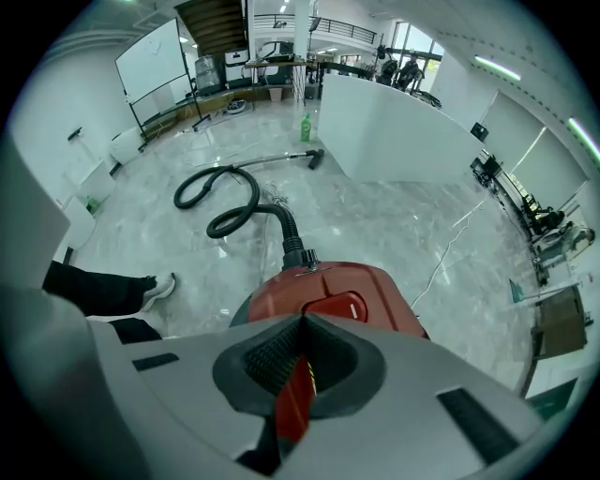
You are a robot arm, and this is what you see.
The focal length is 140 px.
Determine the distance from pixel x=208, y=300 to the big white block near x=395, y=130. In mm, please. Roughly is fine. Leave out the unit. 1228
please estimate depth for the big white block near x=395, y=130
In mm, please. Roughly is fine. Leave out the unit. 558
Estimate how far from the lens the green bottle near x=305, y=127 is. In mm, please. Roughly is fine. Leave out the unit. 1016
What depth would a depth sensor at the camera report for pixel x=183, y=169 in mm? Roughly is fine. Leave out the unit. 917
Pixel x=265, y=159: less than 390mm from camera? No.
